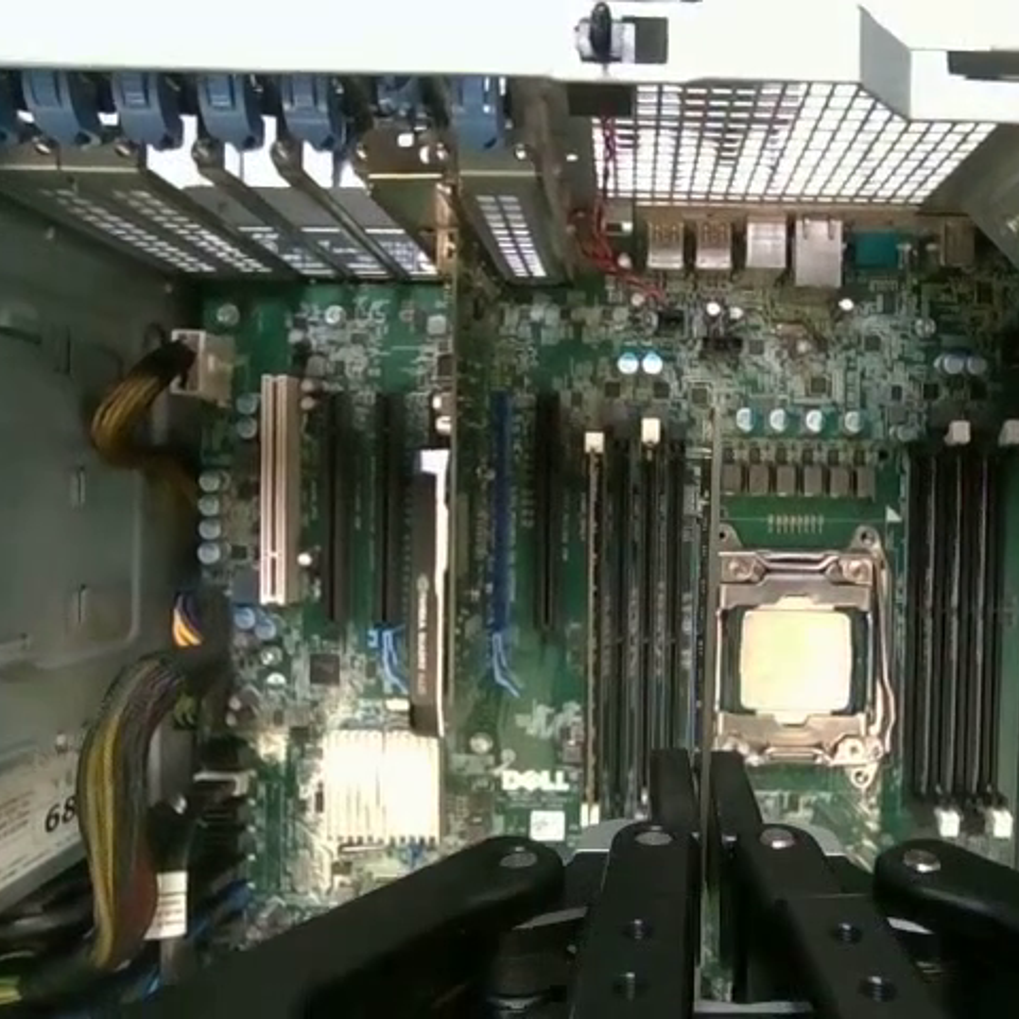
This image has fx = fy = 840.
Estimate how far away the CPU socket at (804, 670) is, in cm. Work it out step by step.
Physical span ≈ 8.1 cm
Opposite edges: (804, 553), (804, 761)
Apparent span = 761 - 553 = 208 px
Distance from the camera = focal length · physical span / apparent span = 840 · 8.1 / 208 = 32.7 cm
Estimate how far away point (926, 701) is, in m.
0.326
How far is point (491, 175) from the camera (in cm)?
21.5
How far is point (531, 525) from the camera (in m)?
0.325
